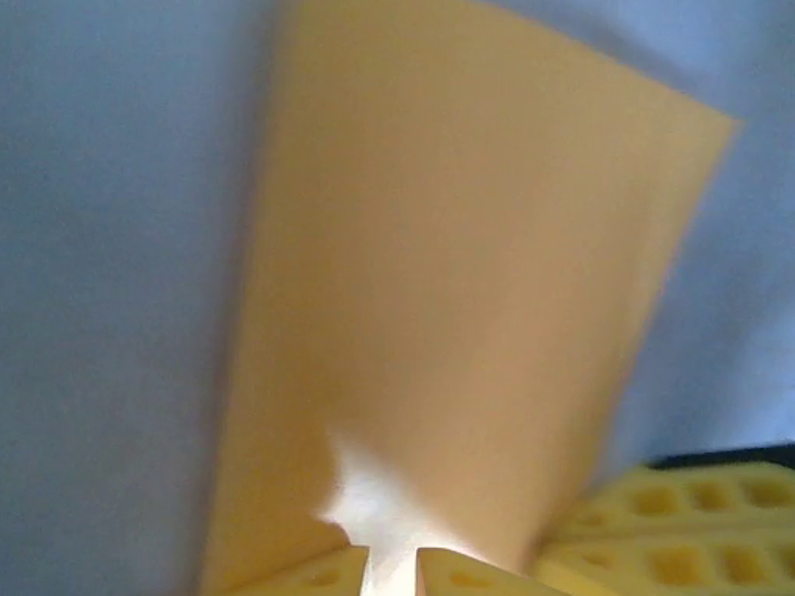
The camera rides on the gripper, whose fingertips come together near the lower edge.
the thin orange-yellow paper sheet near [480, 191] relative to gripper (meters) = right: 0.01, then up: 0.05, then forward: 0.02
